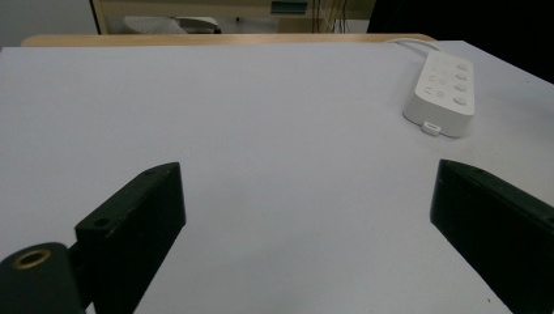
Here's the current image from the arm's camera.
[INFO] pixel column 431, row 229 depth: 8 inches
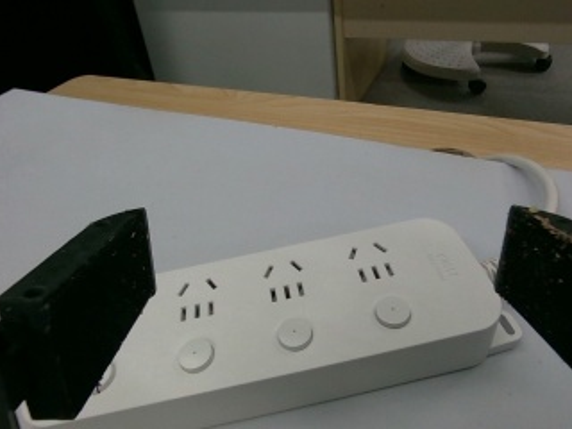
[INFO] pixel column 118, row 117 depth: 17 inches
